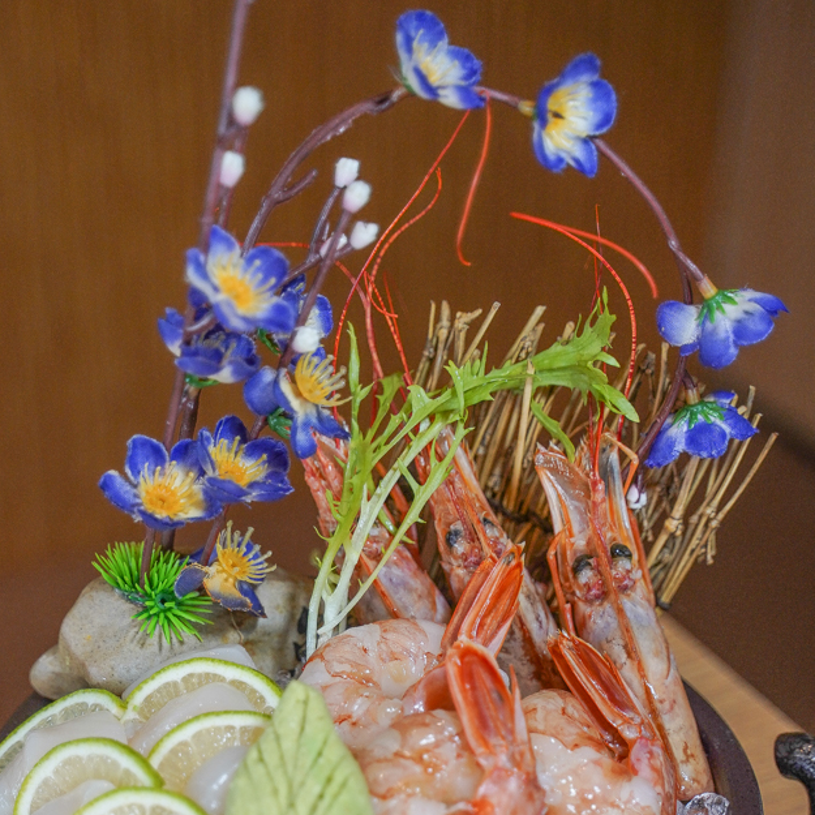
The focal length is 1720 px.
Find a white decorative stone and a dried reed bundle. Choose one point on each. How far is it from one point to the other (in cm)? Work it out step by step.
White decorative stone: pixel (137, 653), depth ≈ 52.0 cm
Dried reed bundle: pixel (519, 434), depth ≈ 54.1 cm
Offset across the image ≈ 13.6 cm
Depth offset = 54.1 - 52.0 = 2.1 cm
Straight-line distance = √(offset across the image² + depth offset²) = √(13.6² + 2.1²) = 13.8 cm
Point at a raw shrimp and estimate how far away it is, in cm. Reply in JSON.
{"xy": [616, 596], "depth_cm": 51.7}
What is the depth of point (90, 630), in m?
0.525
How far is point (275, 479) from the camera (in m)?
0.486
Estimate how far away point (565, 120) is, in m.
0.431
